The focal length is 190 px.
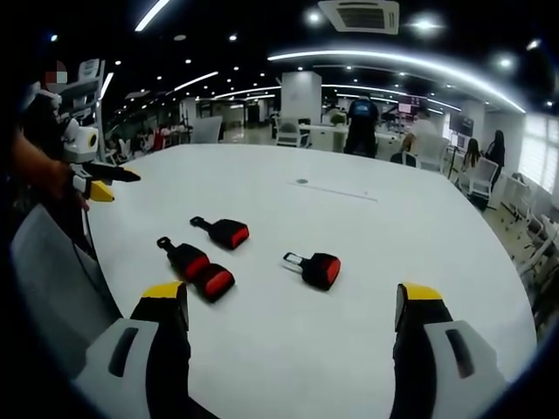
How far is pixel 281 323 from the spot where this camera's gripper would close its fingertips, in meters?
0.115

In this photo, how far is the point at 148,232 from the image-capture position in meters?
0.363

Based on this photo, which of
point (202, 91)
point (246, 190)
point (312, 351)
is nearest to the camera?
point (312, 351)

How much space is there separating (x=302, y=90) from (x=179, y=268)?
566.8 centimetres

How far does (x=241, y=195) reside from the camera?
0.536 meters

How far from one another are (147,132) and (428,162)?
7409 millimetres

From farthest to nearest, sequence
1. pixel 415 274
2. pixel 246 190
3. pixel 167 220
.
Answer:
pixel 246 190 → pixel 167 220 → pixel 415 274

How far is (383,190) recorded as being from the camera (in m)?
0.573

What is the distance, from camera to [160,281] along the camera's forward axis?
24.3cm

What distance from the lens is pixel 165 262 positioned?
0.936 ft

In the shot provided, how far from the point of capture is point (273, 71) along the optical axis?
4.803 meters

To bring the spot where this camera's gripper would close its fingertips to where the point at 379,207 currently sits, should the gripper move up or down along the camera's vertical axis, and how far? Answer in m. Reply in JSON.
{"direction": "up", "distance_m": 0.062}

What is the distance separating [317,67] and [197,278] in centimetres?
619.7

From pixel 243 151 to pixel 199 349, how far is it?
1.145 meters

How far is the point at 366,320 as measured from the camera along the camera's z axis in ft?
0.635

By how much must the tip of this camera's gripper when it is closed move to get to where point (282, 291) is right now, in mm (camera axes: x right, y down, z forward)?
(-8, 60, 123)

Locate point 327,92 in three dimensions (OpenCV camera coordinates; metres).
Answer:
(1.422, -3.902, 5.333)

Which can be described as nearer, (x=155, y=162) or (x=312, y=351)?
(x=312, y=351)

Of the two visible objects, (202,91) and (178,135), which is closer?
(178,135)

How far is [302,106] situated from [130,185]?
17.129 feet

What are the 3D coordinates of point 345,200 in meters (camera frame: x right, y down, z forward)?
(0.171, -0.020, 0.508)

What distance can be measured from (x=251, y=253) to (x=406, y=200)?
502 mm

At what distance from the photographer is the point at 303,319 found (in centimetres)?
20.7

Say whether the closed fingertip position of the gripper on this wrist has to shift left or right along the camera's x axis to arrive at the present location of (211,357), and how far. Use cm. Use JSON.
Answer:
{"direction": "left", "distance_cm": 9.0}

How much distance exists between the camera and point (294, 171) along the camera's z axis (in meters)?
0.744

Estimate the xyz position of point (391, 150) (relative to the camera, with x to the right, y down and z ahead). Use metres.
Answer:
(1.735, -0.927, 2.563)

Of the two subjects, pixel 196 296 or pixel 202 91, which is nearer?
pixel 196 296
